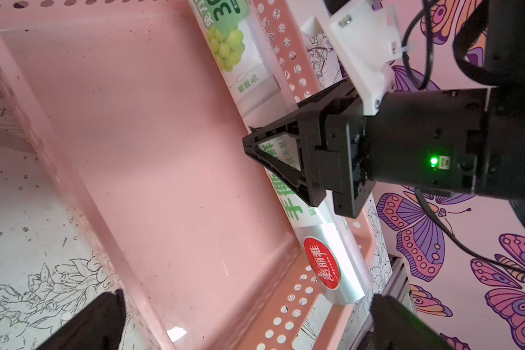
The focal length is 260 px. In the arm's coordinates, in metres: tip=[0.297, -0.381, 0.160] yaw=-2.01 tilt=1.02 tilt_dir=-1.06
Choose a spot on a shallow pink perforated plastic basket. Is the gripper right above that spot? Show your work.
Shallow pink perforated plastic basket: pixel (87, 35)
Spot straight below the gripper: (113, 276)
Offset right in the picture: about -0.046 m
Offset up in the picture: about 0.168 m
Picture right, in the arm's axes = (cos(yaw), sin(yaw)) = (cos(-2.01), sin(-2.01)) = (-0.425, -0.905)
Picture up, in the arm's axes = (-sin(yaw), cos(yaw)) = (0.905, -0.425)
Move = offset right * picture right + offset up * picture up = -0.046 * (-0.425, -0.905) + 0.168 * (0.905, -0.425) = (0.172, -0.030) m
Goal = tip + move = (0.297, -0.381) + (0.172, -0.030) = (0.469, -0.411) m
Length of the move = sqrt(0.172^2 + (-0.030)^2) = 0.175 m
Lined up (within 0.02 m)? 0.175 >= 0.02, so no
